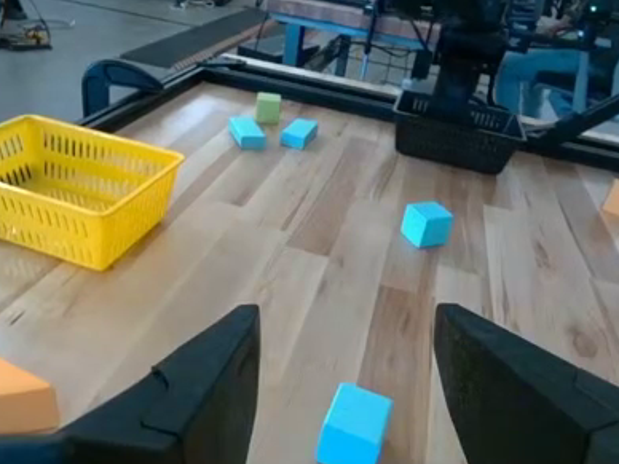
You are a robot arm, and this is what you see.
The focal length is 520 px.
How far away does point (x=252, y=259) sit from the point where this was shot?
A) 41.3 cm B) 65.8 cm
A)
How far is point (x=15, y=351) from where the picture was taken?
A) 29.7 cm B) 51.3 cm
A)
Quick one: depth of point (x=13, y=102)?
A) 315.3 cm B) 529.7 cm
A)
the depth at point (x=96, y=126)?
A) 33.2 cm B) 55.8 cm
B)
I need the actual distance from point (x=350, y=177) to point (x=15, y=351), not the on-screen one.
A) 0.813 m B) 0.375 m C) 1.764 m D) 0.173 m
B)
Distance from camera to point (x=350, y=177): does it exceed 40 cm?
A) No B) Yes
B)
